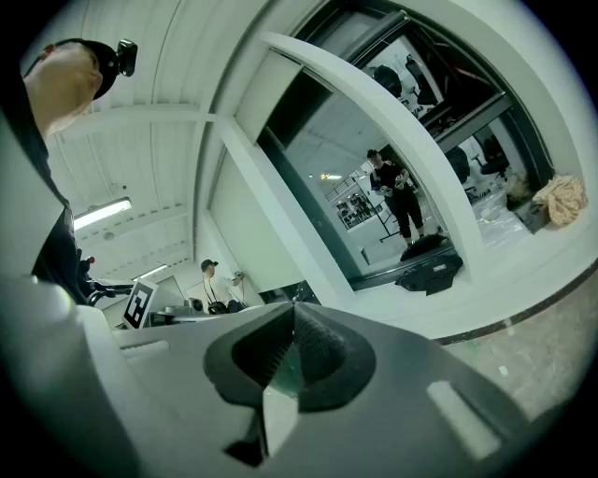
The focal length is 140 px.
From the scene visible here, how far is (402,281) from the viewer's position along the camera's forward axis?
2.337ft

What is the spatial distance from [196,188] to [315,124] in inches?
95.62

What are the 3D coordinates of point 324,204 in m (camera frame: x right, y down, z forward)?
(0.247, -0.298, 1.315)

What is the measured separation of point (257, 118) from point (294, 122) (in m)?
0.40

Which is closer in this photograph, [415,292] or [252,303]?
[415,292]

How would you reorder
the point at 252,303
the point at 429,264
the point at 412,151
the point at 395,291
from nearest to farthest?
the point at 412,151 → the point at 429,264 → the point at 395,291 → the point at 252,303

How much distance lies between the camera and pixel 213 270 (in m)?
1.70

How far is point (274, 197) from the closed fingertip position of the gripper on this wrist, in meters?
0.94

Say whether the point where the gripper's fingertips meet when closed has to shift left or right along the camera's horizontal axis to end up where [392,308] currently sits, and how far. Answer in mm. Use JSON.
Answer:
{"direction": "right", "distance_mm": 523}

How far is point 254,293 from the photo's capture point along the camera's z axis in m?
2.19

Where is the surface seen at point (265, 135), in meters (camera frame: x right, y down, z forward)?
(-0.367, -1.119, 1.359)

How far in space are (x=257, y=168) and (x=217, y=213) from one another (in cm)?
157.7

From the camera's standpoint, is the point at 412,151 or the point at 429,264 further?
the point at 429,264

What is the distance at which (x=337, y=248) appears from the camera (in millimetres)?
1293

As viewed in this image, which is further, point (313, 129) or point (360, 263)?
point (313, 129)

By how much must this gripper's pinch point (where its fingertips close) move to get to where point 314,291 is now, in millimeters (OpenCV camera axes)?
(124, 367, 910)

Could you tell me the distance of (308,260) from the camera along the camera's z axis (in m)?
0.96

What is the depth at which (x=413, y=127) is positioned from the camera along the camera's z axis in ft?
1.18

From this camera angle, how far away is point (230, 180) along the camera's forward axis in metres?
1.60

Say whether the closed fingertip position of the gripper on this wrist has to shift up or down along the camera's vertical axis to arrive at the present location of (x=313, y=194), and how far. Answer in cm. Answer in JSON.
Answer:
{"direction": "up", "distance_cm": 44.0}

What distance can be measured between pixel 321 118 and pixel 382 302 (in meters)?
3.02

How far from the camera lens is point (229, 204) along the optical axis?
5.924 ft

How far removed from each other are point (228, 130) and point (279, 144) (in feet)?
1.76

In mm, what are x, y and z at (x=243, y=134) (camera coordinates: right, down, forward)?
(-508, -929, 1083)

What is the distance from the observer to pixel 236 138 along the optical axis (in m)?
1.03

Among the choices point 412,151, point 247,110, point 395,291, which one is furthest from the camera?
point 247,110

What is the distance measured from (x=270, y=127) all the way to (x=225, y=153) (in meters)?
0.64
